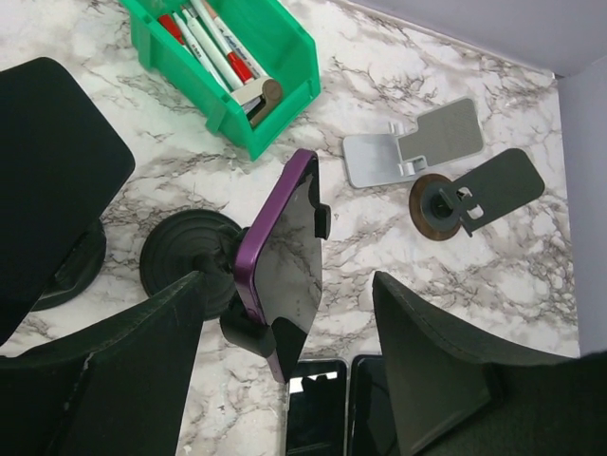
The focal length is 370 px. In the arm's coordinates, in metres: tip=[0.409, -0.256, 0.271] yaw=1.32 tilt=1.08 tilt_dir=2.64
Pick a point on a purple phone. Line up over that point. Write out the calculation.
Purple phone: pixel (279, 256)
Going straight down, the gripper lands at: (280, 280)
Error right in the picture: about -0.003 m
Error up in the picture: about 0.009 m
Picture right, in the arm's axes = (cos(yaw), sin(yaw)) = (cos(1.32), sin(1.32)) = (0.248, 0.969)
Picture up, in the arm's axes = (-sin(yaw), cos(yaw)) = (-0.969, 0.248)
Move = error right * picture right + error up * picture up = -0.003 * (0.248, 0.969) + 0.009 * (-0.969, 0.248) = (-0.009, -0.001) m
Goal = tip + move = (0.409, -0.256) + (-0.009, -0.001) = (0.400, -0.257) m
Length of the move = sqrt((-0.009)^2 + (-0.001)^2) = 0.009 m
Already lined up (within 0.02 m)? 0.009 < 0.02, so yes
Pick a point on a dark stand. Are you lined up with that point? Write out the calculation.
Dark stand: pixel (506, 182)
Going straight down, the gripper lands at: (280, 280)
Error right in the picture: about 0.322 m
Error up in the picture: about 0.117 m
Picture right, in the arm's axes = (cos(yaw), sin(yaw)) = (cos(1.32), sin(1.32)) = (0.248, 0.969)
Picture up, in the arm's axes = (-sin(yaw), cos(yaw)) = (-0.969, 0.248)
Move = error right * picture right + error up * picture up = 0.322 * (0.248, 0.969) + 0.117 * (-0.969, 0.248) = (-0.034, 0.341) m
Goal = tip + move = (0.409, -0.256) + (-0.034, 0.341) = (0.375, 0.085) m
Length of the move = sqrt((-0.034)^2 + 0.341^2) = 0.343 m
Lined up (within 0.02 m)? 0.343 >= 0.02, so no
